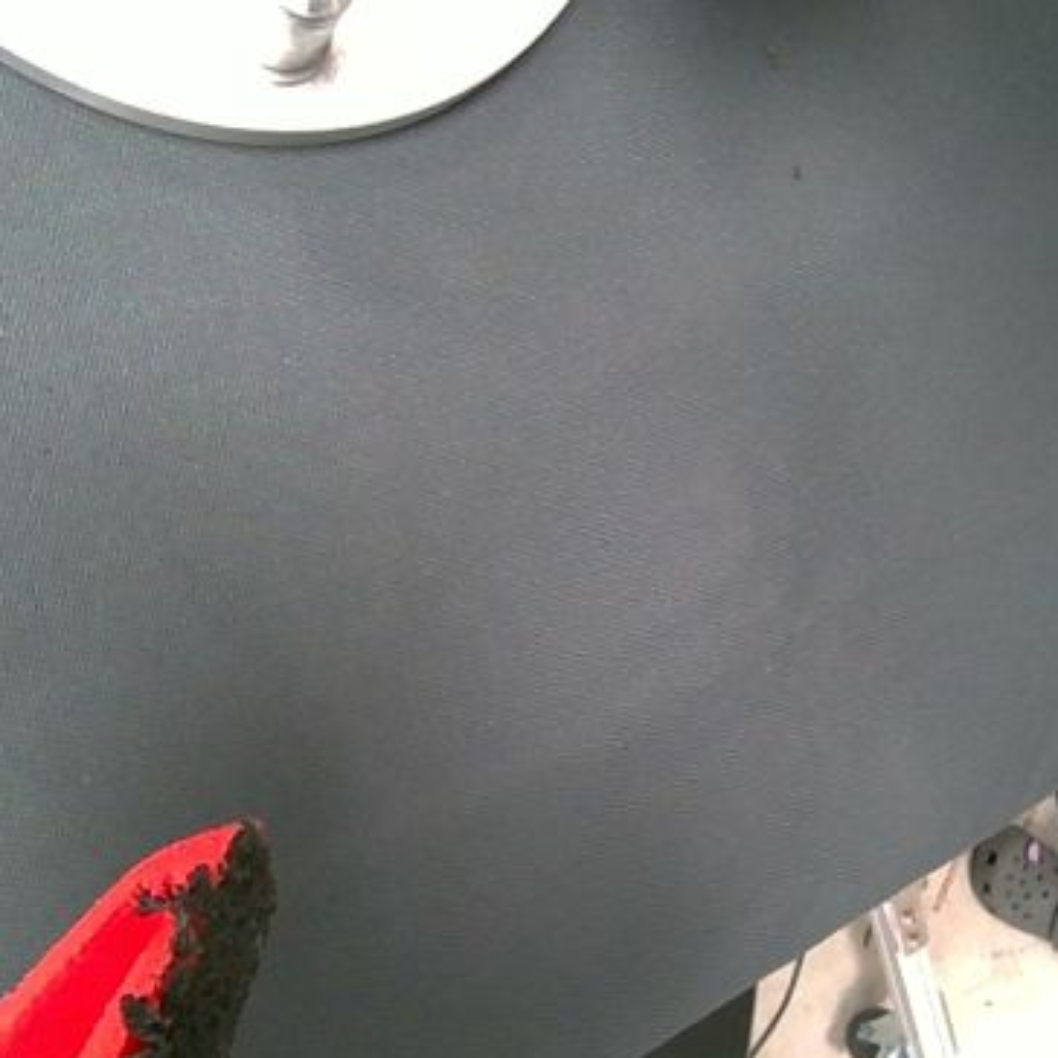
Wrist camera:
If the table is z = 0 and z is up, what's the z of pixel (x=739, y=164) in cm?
0.0 centimetres

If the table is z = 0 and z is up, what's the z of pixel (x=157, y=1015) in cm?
10.2 centimetres

